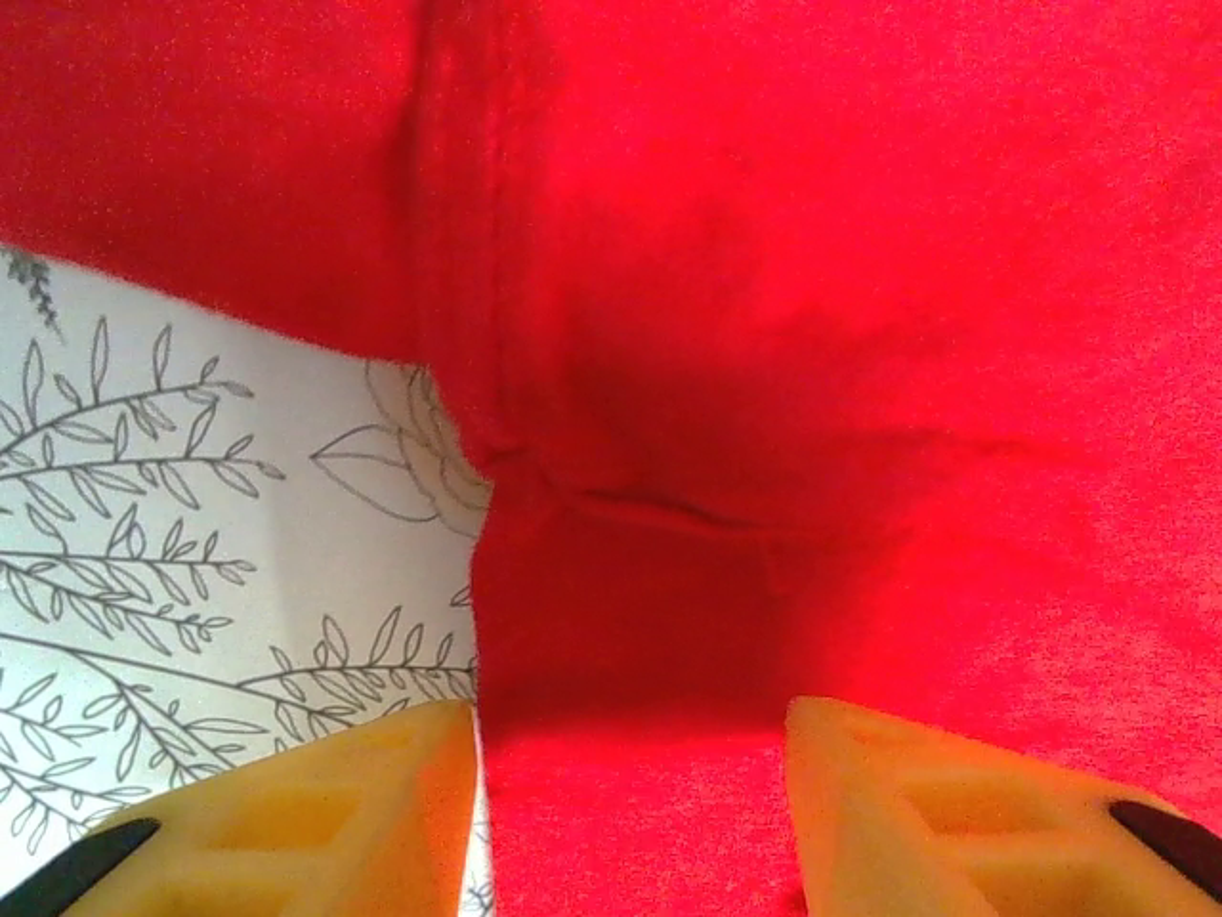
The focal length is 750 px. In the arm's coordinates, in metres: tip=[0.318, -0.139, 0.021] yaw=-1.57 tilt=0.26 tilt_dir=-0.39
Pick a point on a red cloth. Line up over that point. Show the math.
Red cloth: at (812, 310)
Spot straight below the gripper: (628, 714)
Gap right in the image ≈ 0.023 m
Gap up in the image ≈ 0.052 m
Image right, in the arm's axes = (cos(yaw), sin(yaw)) = (cos(-1.57), sin(-1.57)) = (0.001, -1.000)
Image up, in the arm's axes = (-sin(yaw), cos(yaw)) = (1.000, 0.001)
Move = gap right × image right + gap up × image up = 0.023 × (0.001, -1.000) + 0.052 × (1.000, 0.001) = (0.052, -0.023) m
Goal = tip + move = (0.318, -0.139) + (0.052, -0.023) = (0.370, -0.162) m
Distance to move = √(0.052² + (-0.023)²) = 0.057 m
Lined up already (within 0.02 m)? 0.057 ≥ 0.02, so no
